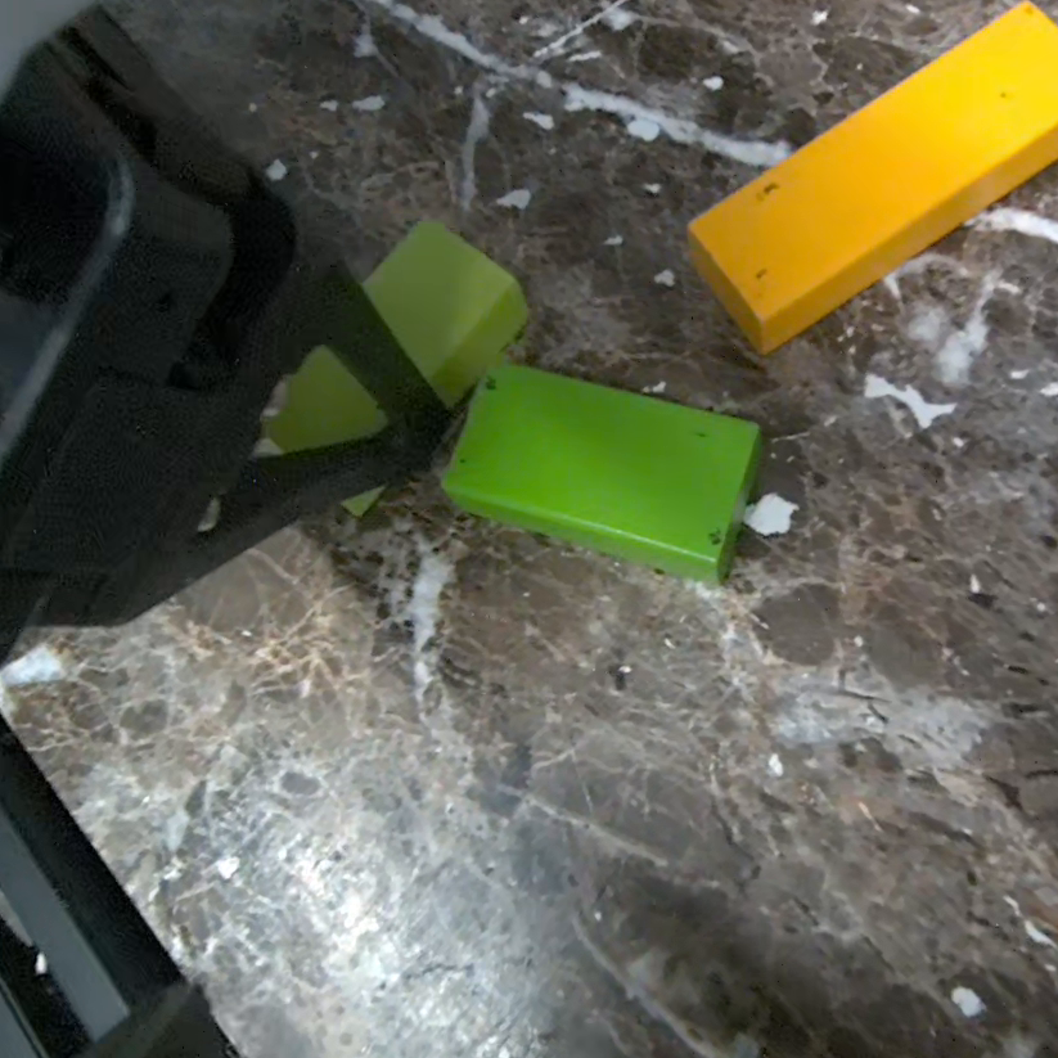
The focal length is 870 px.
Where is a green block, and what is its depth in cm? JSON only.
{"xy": [603, 468], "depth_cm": 17.4}
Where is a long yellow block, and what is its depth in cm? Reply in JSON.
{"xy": [998, 109], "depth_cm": 18.4}
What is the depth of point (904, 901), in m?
0.155
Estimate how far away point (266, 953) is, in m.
0.170
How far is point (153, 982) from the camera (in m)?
0.173
